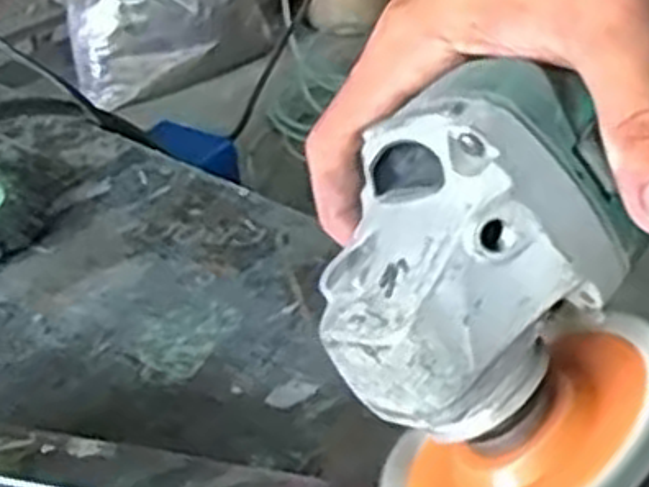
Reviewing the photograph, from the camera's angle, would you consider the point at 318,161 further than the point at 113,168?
No

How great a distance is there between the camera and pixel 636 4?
0.268m

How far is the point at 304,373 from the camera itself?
42.3cm

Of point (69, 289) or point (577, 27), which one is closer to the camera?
point (577, 27)

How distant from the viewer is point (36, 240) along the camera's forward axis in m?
0.512

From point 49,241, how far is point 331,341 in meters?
0.260

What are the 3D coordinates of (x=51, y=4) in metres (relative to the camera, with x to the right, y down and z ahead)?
(-0.605, -0.532, 2.396)

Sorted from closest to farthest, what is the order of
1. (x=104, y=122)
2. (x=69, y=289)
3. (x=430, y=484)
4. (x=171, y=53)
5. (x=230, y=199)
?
(x=430, y=484) → (x=69, y=289) → (x=230, y=199) → (x=104, y=122) → (x=171, y=53)

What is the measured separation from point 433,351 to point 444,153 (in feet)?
0.170

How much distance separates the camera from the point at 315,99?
222.3cm

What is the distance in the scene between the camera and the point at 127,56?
225.7cm

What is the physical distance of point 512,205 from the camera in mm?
267

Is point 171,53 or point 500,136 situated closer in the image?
point 500,136

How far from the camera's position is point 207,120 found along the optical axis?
2.338m

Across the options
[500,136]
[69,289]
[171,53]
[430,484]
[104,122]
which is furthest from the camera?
[171,53]

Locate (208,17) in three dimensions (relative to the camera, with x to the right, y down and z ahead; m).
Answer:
(-0.249, -0.491, 2.323)

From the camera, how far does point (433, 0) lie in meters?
0.302

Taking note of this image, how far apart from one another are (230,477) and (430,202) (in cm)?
12.4

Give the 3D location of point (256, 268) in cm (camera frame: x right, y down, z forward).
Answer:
(-3.0, 1.1, 48.3)

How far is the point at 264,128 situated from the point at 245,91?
316mm

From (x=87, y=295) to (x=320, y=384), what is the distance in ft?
0.413

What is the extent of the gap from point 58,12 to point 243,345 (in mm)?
2111

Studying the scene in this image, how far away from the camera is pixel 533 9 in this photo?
28.6 centimetres
